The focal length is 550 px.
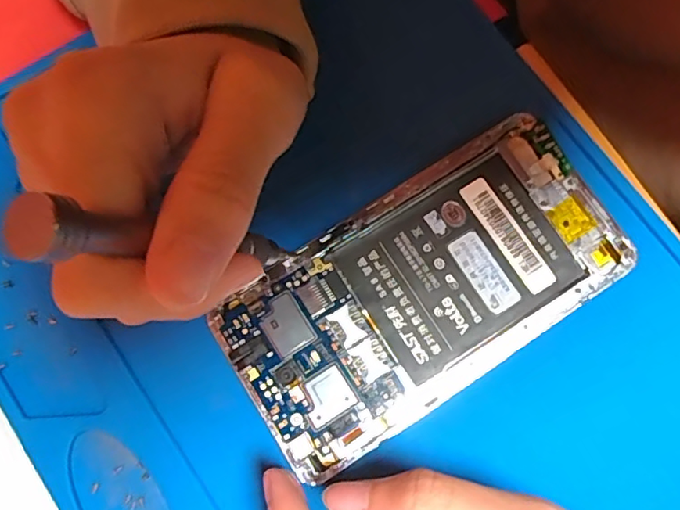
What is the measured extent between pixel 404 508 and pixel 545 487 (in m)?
0.070

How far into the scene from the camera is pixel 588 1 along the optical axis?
331 millimetres

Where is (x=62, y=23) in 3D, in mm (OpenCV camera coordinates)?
(-111, -93, 222)

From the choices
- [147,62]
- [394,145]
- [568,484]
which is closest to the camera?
[147,62]

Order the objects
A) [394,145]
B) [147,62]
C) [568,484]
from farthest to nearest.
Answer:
1. [394,145]
2. [568,484]
3. [147,62]

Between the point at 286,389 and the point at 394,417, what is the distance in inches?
1.45

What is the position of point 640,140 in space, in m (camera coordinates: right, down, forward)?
(0.182, -0.069, 0.335)

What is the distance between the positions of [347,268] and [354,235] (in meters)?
0.013

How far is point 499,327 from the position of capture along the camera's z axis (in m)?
0.192

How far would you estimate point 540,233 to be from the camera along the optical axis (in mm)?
200

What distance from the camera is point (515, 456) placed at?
190 millimetres

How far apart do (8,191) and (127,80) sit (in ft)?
0.395

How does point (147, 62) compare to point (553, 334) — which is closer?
point (147, 62)

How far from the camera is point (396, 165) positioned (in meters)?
0.211

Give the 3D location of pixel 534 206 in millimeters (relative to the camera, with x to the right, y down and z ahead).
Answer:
(71, -18, 201)

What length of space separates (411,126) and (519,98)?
4.3 cm

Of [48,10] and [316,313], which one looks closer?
[316,313]

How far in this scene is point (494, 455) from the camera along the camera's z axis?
0.190m

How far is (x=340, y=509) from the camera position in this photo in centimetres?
15.2

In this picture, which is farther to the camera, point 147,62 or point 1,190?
point 1,190

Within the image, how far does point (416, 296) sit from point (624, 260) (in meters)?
0.076

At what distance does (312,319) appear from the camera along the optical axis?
7.46 inches

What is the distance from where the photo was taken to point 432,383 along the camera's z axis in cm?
18.5
